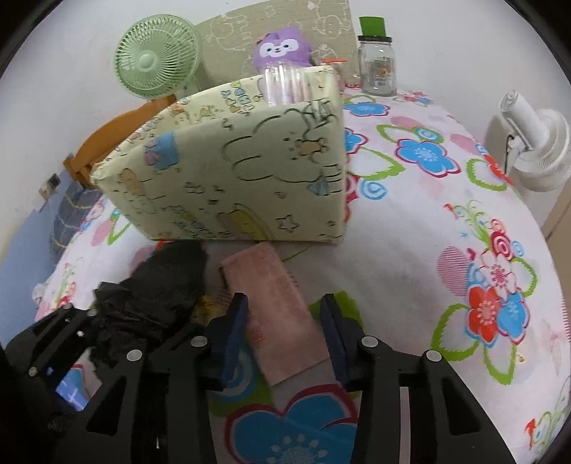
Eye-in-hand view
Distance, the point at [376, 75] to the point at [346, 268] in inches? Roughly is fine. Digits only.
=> 17
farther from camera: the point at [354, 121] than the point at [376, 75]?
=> no
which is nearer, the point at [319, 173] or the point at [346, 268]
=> point at [319, 173]
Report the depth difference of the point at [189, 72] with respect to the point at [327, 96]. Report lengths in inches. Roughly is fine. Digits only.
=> 10
